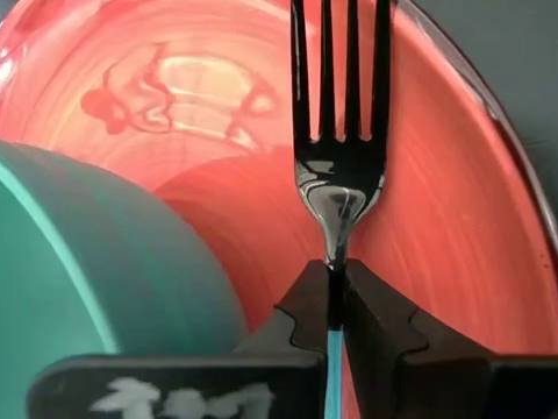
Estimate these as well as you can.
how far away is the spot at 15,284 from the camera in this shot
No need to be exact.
15 centimeters
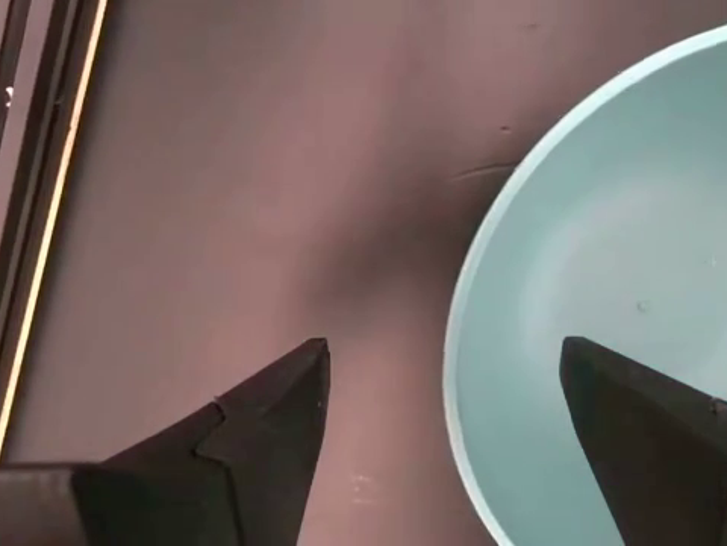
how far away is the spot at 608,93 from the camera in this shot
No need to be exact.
10 centimeters
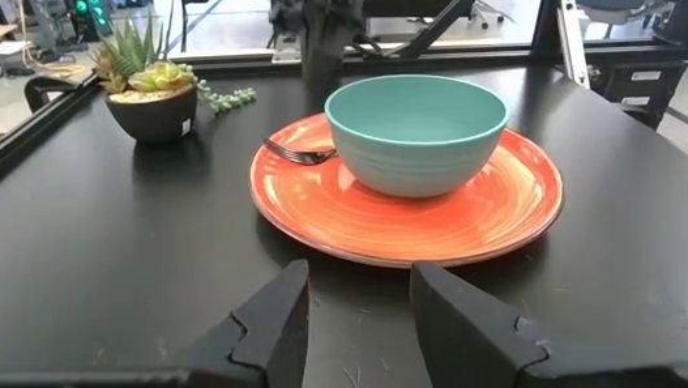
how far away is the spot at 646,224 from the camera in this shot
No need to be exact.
34 centimeters
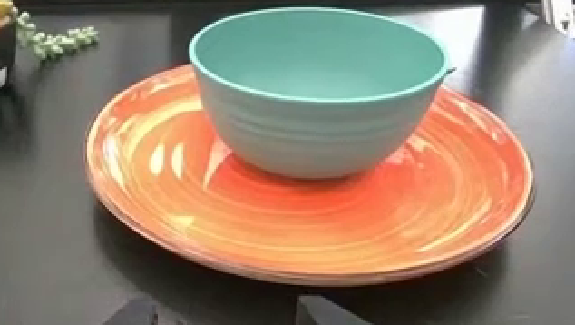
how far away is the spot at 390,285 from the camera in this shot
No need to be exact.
31 centimeters
